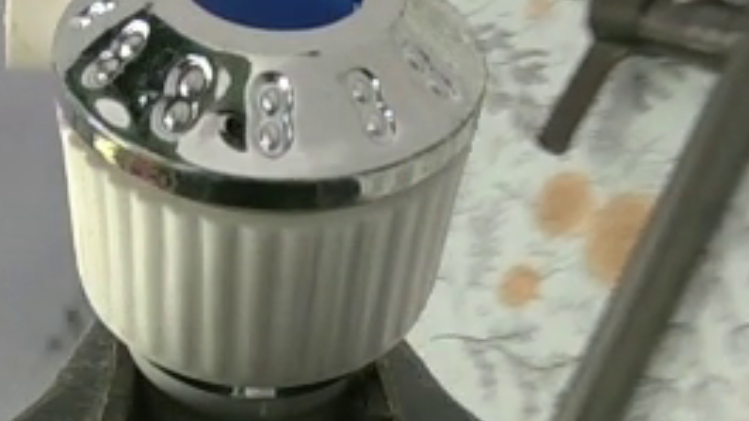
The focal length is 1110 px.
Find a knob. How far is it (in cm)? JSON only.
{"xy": [267, 91], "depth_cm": 8.9}
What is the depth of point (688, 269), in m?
0.39
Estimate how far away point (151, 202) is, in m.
0.09
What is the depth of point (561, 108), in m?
0.45
